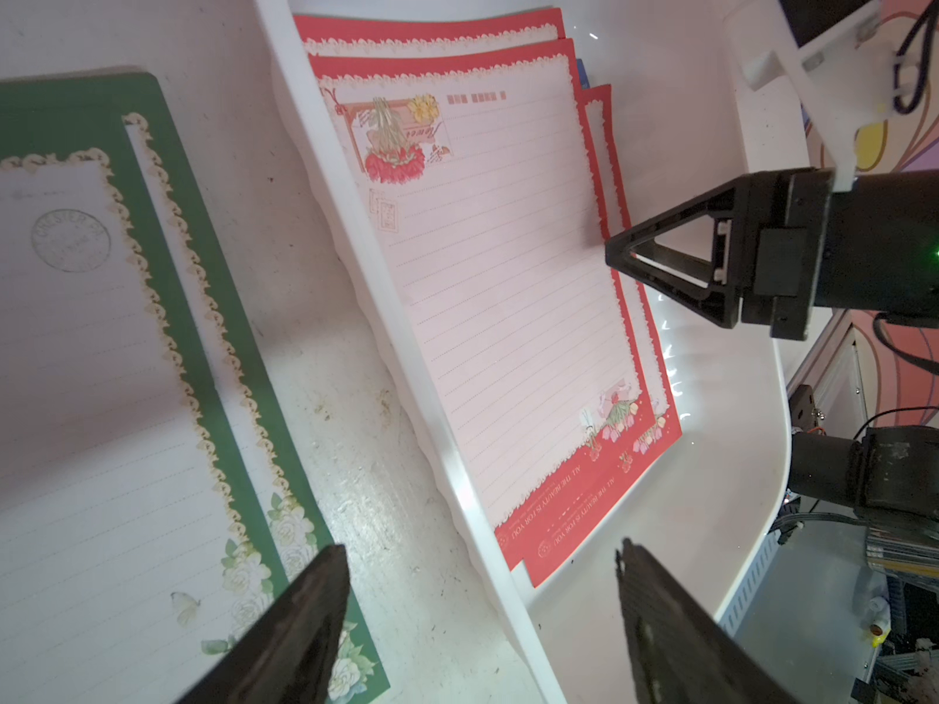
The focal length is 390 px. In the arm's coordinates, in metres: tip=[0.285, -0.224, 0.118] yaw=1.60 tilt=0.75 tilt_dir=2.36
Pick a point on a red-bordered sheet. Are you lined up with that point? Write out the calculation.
Red-bordered sheet: at (409, 133)
Spot straight below the gripper: (354, 468)
Gap right in the image ~ 0.024 m
Gap up in the image ~ 0.150 m
Image right, in the arm's axes = (cos(yaw), sin(yaw)) = (cos(1.60), sin(1.60)) = (-0.029, 1.000)
Image up, in the arm's axes = (-sin(yaw), cos(yaw)) = (-1.000, -0.029)
Move = gap right * image right + gap up * image up = 0.024 * (-0.029, 1.000) + 0.150 * (-1.000, -0.029) = (-0.151, 0.020) m
New position = tip + move = (0.285, -0.224) + (-0.151, 0.020) = (0.134, -0.204) m
Length of the move = sqrt((-0.151)**2 + 0.020**2) = 0.152 m
Lined up (within 0.02 m)? 0.152 >= 0.02, so no
